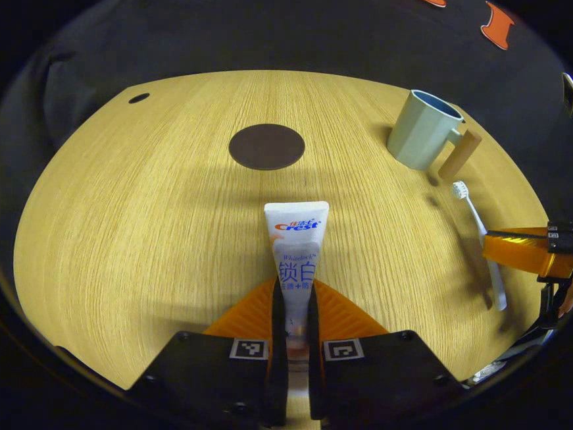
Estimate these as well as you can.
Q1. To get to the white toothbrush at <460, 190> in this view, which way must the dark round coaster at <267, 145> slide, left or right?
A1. right

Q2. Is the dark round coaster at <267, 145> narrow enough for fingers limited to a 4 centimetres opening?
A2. no

